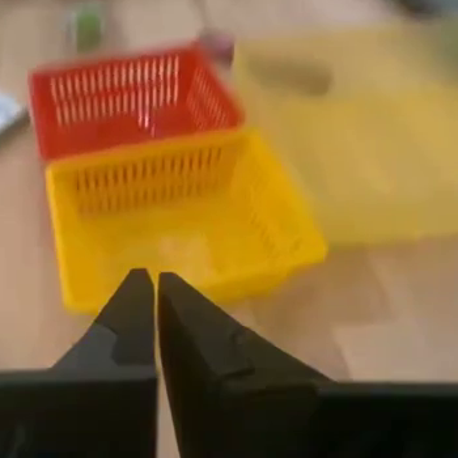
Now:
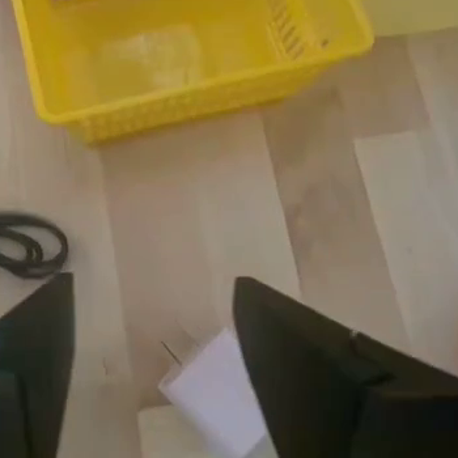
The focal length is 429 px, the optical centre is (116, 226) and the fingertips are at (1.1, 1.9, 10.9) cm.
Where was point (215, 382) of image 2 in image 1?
out of view
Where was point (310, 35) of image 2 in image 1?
[282, 243]
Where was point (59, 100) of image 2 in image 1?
[83, 291]
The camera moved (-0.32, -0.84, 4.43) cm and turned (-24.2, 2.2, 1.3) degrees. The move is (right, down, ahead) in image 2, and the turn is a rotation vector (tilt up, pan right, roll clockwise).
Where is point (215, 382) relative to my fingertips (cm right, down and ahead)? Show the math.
In image 1: out of view, so can't triangulate
Estimated depth ≈ 20.7 cm
Right of the camera = (x - centre x) * depth / focal length = (215 - 116) * 20.7 / 429 = 4.8 cm
Down from the camera = (y - centre y) * depth / focal length = (382 - 226) * 20.7 / 429 = 7.5 cm
From the fingertips = (right, down, depth) - fingertips = (4.8, 7.5, 20.7) - (1.1, 1.9, 10.9) = (3.7, 5.6, 9.8) cm
Between the fingers? no
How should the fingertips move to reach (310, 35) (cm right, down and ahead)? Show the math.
In image 1: (282, 243)
Lens distortion: small
With the camera's turn undone = (282, 243) rotated by (24.2, -2.2, -1.3) degrees = (273, 50)
Shift in x = 273 - 310 = -37 px
Pixels from centre = 273 - 116 = 157 px
Depth = (focal length * move right - pixels from centre * move ahead) / shift = (429 * (-0.32) - 157 * 4.43) / (-37) = (-137.28 - 695.51) / (-37) = -832.79 / (-37) = 22.5 cm
Right of the camera = (x - centre x) * depth / focal length = (310 - 116) * 22.5 / 429 = 10.2 cm
Down from the camera = (y - centre y) * depth / focal length = (35 - 226) * 22.5 / 429 = -10.0 cm
From the fingertips = (right, down, depth) - fingertips = (10.2, -10.0, 22.5) - (1.1, 1.9, 10.9) = (9.1, -11.9, 11.6) cm
Between the fingers? no
